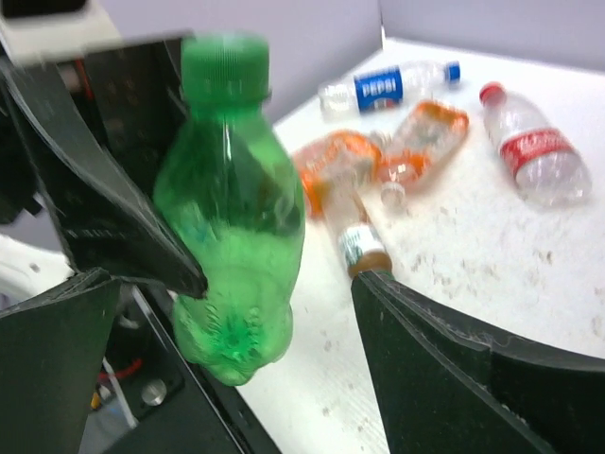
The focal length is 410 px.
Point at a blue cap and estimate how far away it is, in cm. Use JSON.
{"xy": [452, 66], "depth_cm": 67.6}
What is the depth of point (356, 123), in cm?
72.9
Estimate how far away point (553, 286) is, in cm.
42.0
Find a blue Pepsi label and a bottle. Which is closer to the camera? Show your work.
Blue Pepsi label: pixel (379, 87), depth ≈ 69.8 cm
Bottle: pixel (226, 193), depth ≈ 14.9 cm
Comparison: 14.9 < 69.8
Answer: bottle
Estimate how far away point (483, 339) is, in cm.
8.3
